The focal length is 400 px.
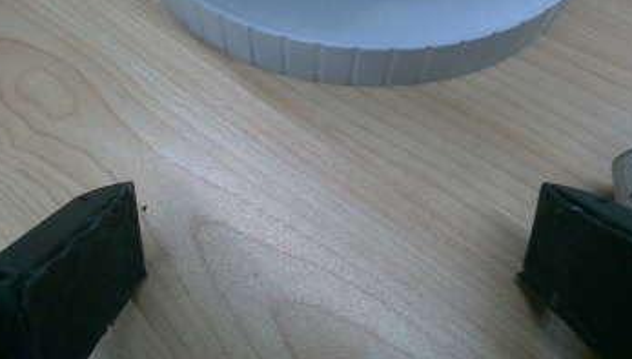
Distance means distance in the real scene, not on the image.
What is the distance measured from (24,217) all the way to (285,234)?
0.221ft

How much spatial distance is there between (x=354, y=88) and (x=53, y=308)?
93 mm

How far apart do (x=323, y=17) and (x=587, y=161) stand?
0.274 feet

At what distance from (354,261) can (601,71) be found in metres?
0.100

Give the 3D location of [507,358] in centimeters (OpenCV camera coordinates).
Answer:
(4.2, 3.9, 8.9)

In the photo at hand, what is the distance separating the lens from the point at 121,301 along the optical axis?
7.4cm

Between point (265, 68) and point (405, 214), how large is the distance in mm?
61

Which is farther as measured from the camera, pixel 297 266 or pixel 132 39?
pixel 132 39

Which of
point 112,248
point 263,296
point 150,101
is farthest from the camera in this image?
point 150,101

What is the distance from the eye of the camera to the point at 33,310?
52 mm

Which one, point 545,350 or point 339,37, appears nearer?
point 545,350

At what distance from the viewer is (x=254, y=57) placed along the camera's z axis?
119mm

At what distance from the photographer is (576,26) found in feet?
0.439

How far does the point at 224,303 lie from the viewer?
0.091m

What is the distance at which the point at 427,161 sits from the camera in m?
0.109

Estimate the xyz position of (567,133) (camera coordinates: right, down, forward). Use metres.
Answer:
(0.071, -0.013, 0.115)

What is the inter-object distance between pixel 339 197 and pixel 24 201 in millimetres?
83

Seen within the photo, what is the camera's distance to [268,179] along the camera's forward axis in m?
0.105

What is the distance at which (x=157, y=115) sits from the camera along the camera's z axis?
0.371ft

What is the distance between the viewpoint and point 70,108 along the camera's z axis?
113 mm

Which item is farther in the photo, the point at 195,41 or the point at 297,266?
the point at 195,41

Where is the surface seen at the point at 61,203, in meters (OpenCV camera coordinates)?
(-0.067, 0.006, 0.100)

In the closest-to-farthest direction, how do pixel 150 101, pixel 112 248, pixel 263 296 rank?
1. pixel 112 248
2. pixel 263 296
3. pixel 150 101
